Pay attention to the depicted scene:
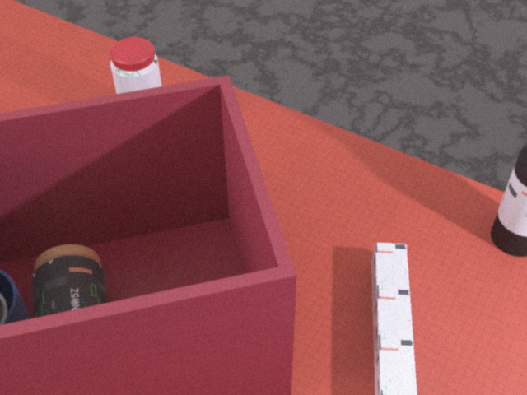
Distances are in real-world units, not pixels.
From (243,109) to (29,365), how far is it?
550 mm

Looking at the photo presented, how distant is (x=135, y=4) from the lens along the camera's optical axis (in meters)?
2.844

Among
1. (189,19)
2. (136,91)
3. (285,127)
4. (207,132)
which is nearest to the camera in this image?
(136,91)

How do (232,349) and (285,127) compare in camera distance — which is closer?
(232,349)

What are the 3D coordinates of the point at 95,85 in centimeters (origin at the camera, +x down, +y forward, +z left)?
(-16.8, 108.0, 25.1)

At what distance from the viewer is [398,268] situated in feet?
2.644

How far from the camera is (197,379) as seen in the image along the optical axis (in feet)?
2.211

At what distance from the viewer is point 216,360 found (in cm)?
65.5

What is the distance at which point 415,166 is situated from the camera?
96.5 centimetres

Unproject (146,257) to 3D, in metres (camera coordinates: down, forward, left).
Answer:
(0.072, 0.866, 0.140)

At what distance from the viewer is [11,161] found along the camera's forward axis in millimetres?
750

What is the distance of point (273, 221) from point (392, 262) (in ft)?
0.783

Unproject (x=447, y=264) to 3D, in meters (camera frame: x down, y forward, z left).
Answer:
(0.080, 0.860, -0.219)

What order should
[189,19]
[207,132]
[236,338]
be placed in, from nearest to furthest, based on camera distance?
[236,338]
[207,132]
[189,19]

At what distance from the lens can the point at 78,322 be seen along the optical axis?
56.0cm

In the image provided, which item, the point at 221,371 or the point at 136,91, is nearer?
the point at 221,371

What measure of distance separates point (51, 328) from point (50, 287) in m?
0.202

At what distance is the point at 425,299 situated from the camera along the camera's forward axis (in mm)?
828

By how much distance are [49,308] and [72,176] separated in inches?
5.73

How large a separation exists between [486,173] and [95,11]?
1599mm

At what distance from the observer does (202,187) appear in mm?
851

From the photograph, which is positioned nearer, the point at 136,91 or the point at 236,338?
the point at 236,338

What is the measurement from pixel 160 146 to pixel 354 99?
1.756m
